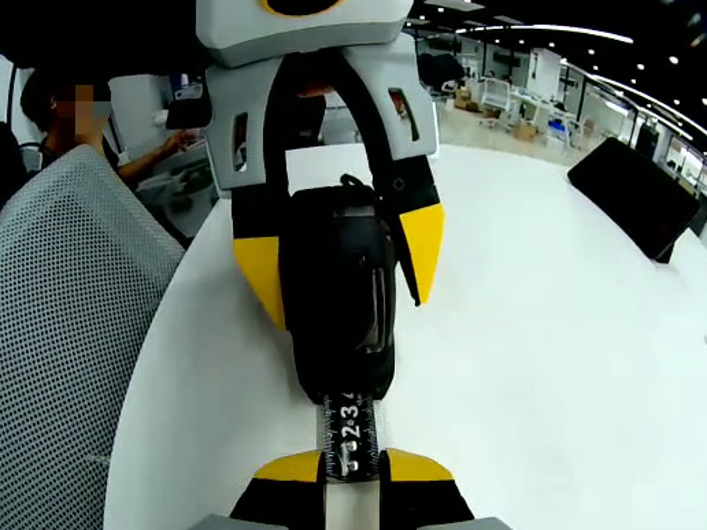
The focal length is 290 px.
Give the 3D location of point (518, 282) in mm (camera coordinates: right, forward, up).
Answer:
(129, 202, -10)

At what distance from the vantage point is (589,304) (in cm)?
18.2

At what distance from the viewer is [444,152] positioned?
43.8cm

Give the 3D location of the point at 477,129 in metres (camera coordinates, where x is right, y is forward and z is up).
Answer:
(1.452, 2.986, 1.670)

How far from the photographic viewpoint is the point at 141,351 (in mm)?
165

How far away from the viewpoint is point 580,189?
37.1 centimetres

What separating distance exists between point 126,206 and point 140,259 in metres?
0.056

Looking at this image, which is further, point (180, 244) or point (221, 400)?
point (180, 244)

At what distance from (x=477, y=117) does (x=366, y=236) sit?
4019 mm

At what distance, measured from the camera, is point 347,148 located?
1.560ft

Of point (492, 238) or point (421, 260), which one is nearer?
point (421, 260)

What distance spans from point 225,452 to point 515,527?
153mm

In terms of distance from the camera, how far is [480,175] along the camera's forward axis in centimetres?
36.7

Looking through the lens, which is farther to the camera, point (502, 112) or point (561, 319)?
point (502, 112)

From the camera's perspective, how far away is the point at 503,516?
83 millimetres

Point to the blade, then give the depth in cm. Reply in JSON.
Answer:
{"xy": [351, 433], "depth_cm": 11.2}

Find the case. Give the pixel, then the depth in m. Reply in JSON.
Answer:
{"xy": [340, 296], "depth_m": 0.111}

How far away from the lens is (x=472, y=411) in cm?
12.9

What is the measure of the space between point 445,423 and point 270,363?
0.105m
